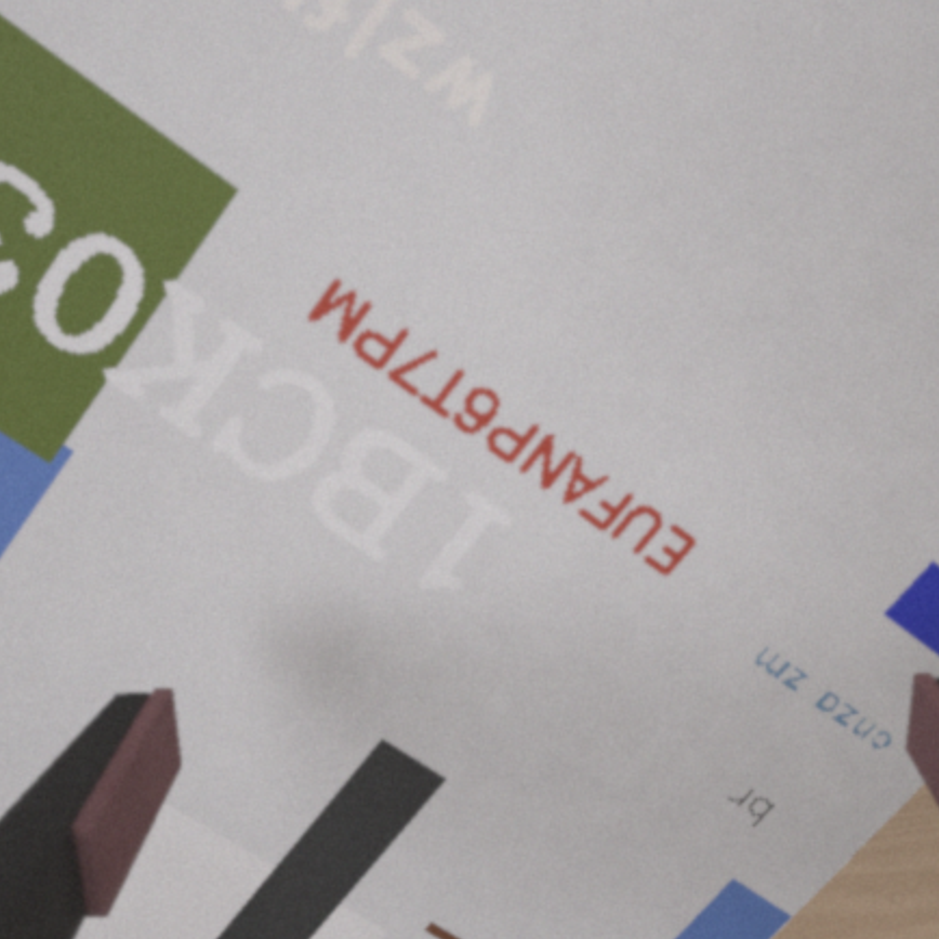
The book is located 38 mm from the end effector's fingertips.
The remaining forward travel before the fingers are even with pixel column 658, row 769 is 28 mm.
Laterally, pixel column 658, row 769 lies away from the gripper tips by 15 mm right.
